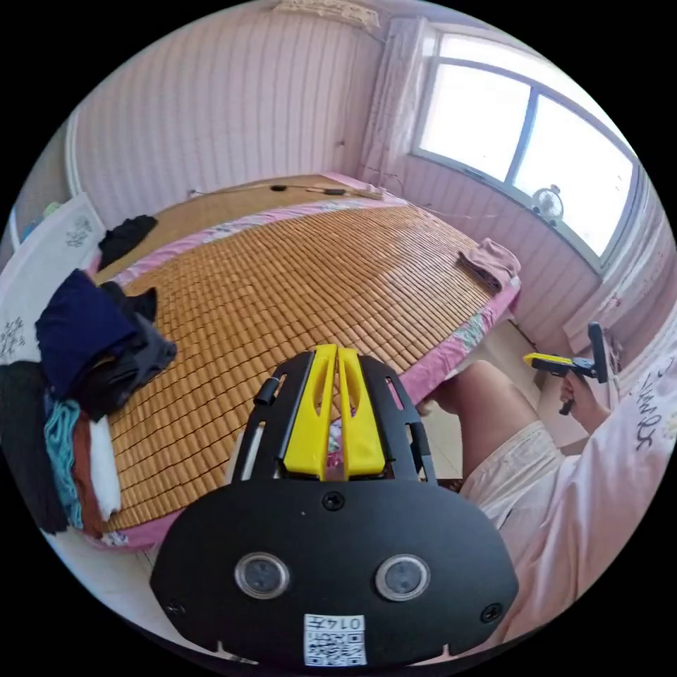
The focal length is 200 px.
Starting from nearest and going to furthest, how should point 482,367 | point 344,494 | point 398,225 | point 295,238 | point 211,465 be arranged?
point 344,494 → point 211,465 → point 482,367 → point 295,238 → point 398,225

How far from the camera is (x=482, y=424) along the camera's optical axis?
0.328 metres

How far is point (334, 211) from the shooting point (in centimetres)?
93.0

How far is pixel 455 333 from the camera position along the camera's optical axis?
1.728 ft

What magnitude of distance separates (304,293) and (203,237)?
2.172 ft

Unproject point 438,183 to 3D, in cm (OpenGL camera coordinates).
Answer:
(92.7, 152.7, -135.0)

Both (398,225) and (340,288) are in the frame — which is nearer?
(340,288)

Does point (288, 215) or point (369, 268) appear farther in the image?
point (288, 215)

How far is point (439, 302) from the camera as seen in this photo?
593mm

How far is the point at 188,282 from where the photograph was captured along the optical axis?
0.528m

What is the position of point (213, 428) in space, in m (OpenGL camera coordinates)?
(-0.243, -0.158, -0.315)

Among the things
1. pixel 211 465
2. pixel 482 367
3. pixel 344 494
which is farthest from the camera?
pixel 482 367

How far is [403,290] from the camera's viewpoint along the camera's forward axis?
1.971 ft

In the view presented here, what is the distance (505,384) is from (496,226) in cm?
162.6

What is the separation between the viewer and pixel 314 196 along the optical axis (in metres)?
1.082

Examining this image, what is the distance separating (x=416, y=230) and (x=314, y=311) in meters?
0.827

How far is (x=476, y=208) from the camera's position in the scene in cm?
122.1

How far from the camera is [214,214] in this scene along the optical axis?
87.1 cm

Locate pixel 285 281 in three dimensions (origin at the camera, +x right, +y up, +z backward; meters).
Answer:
(-0.166, 0.195, -0.567)

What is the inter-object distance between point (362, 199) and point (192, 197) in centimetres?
143.0

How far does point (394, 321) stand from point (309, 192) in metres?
1.235

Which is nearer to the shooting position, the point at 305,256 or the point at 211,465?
the point at 211,465
